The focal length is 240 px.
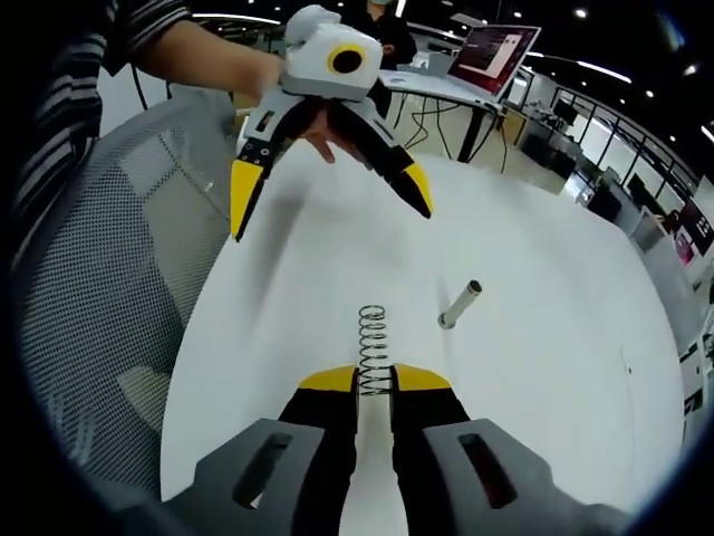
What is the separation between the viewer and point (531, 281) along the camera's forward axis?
251 mm

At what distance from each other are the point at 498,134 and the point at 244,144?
538.0 centimetres

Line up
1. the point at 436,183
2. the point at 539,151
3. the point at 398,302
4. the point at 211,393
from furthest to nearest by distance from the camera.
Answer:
the point at 539,151 > the point at 436,183 > the point at 398,302 > the point at 211,393

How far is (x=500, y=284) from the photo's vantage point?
0.241 meters

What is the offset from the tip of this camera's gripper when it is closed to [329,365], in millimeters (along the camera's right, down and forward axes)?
(-31, 13, 39)

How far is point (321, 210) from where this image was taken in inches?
11.18

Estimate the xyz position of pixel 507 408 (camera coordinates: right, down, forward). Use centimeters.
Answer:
(12.0, 12.2, 14.9)

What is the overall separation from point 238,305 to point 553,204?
65.4 centimetres

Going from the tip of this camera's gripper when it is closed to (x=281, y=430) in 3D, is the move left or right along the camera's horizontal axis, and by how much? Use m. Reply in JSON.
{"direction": "left", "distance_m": 0.028}

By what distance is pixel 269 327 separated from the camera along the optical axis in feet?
0.582

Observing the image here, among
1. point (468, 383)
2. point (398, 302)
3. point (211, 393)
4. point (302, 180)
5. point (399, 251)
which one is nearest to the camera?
point (211, 393)

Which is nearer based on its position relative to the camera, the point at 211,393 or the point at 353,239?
the point at 211,393

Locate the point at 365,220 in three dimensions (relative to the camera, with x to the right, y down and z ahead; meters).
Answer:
(-0.001, -0.054, 0.281)

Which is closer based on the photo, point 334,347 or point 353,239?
point 334,347

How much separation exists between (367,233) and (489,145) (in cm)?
407.8

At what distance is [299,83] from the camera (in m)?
0.135

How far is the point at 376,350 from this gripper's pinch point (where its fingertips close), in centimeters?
5.3

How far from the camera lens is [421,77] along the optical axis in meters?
0.487

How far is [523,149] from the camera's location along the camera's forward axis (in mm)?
3495

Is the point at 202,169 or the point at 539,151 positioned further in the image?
the point at 539,151

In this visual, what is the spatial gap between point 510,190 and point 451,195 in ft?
0.626

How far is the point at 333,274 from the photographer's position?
22.2cm

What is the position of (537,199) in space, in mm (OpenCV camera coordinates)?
(394, -152, 427)

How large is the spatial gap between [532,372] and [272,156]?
0.288 m

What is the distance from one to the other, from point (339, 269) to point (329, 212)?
0.297 feet

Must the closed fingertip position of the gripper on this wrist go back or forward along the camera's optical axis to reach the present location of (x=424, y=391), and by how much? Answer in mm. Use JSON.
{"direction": "back", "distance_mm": 46}

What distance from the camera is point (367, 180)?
0.347m
